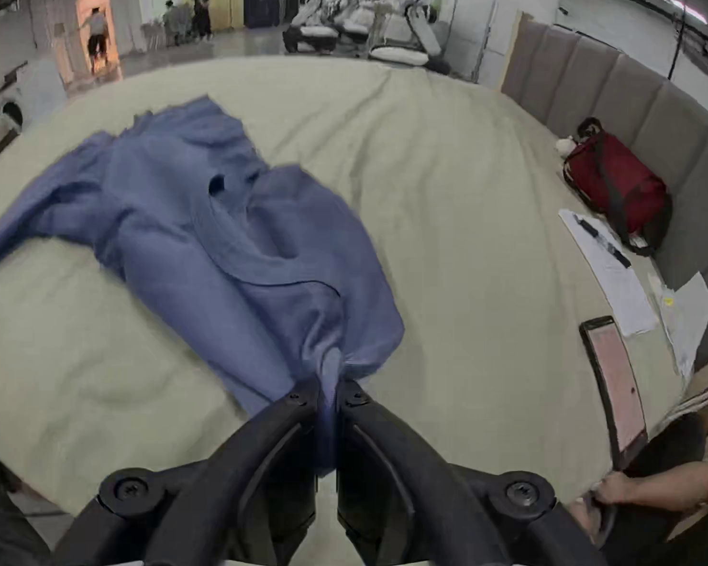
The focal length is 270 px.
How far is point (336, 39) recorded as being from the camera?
2496mm

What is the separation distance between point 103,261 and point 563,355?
1.393ft

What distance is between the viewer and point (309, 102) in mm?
407

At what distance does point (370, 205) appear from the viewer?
0.858 feet

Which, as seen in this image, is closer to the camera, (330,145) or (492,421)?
(492,421)

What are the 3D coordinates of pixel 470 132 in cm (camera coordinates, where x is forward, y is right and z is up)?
(42.9, 22.4, 27.6)

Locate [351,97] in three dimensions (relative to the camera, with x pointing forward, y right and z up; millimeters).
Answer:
(444, 2, 357)

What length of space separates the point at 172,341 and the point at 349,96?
20.13 inches

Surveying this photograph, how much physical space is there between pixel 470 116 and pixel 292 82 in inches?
15.73

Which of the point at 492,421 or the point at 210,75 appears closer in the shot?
the point at 492,421

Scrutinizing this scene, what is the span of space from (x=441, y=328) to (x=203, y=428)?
0.179m

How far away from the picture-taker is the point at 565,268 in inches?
10.41

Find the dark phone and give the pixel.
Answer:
[613,386]

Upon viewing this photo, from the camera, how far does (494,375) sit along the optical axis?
18.4 centimetres

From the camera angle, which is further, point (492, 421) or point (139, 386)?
point (492, 421)

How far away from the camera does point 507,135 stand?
46.8 cm

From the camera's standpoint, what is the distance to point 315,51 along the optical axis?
8.288 ft

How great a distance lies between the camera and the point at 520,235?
278 mm
